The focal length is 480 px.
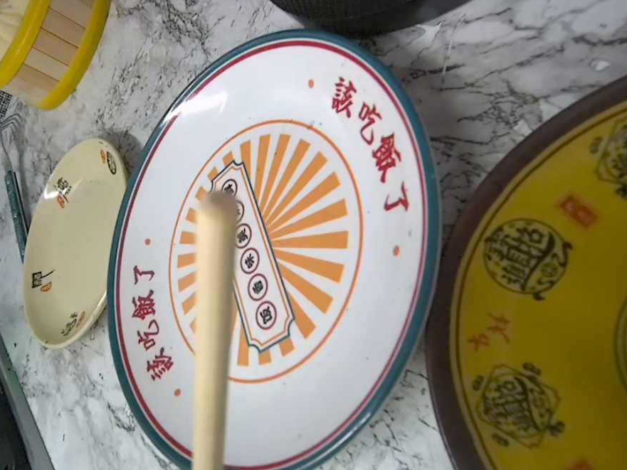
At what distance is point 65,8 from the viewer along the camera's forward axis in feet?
1.270

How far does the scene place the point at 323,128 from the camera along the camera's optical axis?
23.2 cm

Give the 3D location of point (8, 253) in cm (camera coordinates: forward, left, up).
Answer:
(44.3, 32.0, -1.8)

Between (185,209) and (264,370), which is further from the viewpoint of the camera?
(185,209)

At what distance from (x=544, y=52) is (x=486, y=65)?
0.019 m

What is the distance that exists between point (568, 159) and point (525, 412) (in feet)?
0.243

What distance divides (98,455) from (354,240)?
0.218 meters

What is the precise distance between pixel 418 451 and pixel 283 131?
5.78 inches

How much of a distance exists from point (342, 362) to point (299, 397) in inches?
1.02

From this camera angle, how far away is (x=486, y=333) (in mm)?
174

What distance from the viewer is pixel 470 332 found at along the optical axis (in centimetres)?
17.4

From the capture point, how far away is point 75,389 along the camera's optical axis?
0.319 meters

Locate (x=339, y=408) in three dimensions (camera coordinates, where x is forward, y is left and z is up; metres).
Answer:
(0.185, -0.008, -0.060)

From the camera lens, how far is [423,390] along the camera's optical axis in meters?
0.189

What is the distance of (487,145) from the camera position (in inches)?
7.74

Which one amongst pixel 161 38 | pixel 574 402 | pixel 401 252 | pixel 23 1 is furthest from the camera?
pixel 23 1

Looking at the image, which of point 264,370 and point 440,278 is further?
point 264,370

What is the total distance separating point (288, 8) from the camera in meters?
0.243

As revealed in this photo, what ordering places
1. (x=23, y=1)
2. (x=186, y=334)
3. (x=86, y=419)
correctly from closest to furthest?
(x=186, y=334), (x=86, y=419), (x=23, y=1)

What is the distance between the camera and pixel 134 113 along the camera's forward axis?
13.85 inches

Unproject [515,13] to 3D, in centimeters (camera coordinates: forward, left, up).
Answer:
(20.2, -7.3, 7.9)

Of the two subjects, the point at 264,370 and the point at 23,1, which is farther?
the point at 23,1

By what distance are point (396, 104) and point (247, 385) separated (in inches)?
5.21
